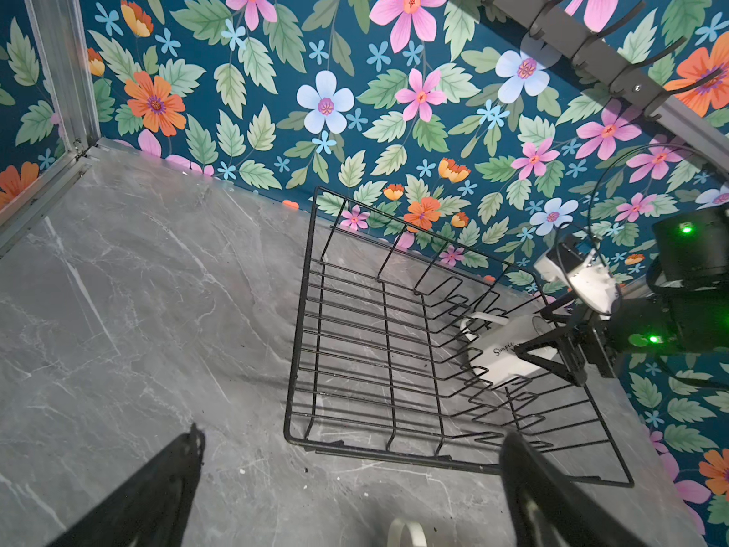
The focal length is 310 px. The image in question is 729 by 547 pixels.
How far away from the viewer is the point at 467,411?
47.9cm

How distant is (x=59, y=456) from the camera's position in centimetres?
25.6

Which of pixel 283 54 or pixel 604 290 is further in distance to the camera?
pixel 283 54

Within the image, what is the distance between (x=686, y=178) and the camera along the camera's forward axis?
593 millimetres

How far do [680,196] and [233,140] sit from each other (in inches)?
33.10

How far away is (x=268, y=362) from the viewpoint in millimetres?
388

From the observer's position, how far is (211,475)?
29.7 cm

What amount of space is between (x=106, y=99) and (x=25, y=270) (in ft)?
0.94

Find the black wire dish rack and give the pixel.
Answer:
(404,341)

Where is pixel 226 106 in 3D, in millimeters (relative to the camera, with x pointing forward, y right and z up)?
(476, -220, 247)

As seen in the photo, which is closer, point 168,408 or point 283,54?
point 168,408

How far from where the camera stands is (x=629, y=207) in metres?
0.64

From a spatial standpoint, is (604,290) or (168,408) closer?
(168,408)

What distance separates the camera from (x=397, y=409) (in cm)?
43.2

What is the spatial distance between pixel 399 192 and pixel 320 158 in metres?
0.16

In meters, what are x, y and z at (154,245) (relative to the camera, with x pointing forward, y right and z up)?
(0.410, -0.291, 0.037)

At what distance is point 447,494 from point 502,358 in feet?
0.62

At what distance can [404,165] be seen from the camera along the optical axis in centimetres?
55.9
